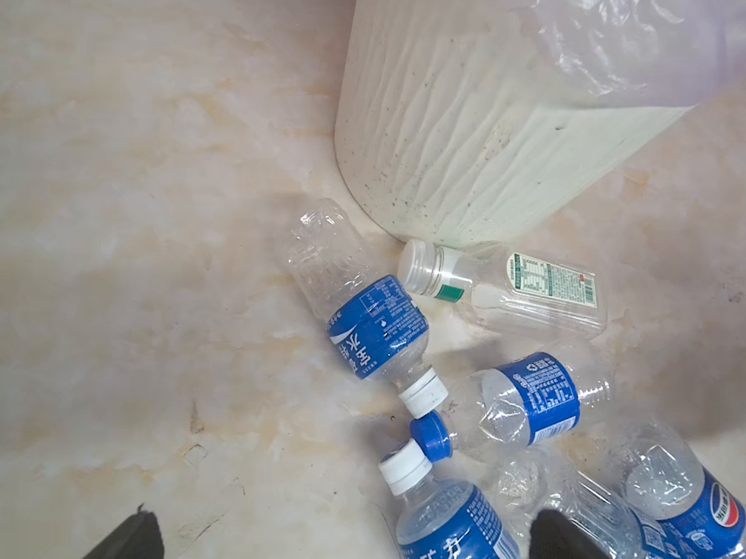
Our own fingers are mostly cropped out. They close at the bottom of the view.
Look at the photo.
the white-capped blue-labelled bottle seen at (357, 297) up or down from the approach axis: Down.
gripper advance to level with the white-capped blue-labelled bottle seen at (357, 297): 20 centimeters.
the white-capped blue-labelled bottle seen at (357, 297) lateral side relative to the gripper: Right.
